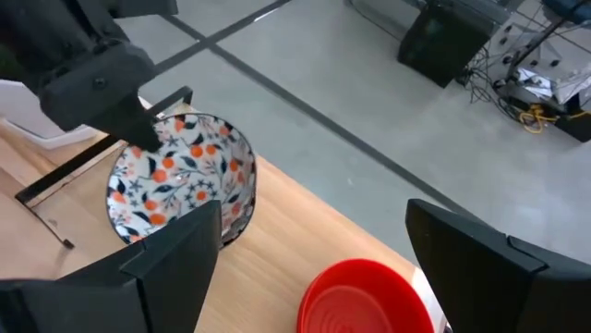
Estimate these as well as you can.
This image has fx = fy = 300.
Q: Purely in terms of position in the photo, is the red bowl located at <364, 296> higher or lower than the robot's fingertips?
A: Lower.
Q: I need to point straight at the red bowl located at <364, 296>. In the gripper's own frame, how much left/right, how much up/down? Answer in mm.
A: Right 59 mm; down 170 mm.
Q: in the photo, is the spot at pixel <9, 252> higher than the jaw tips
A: No.
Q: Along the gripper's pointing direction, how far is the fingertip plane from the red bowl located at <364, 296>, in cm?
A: Around 13.8 cm.
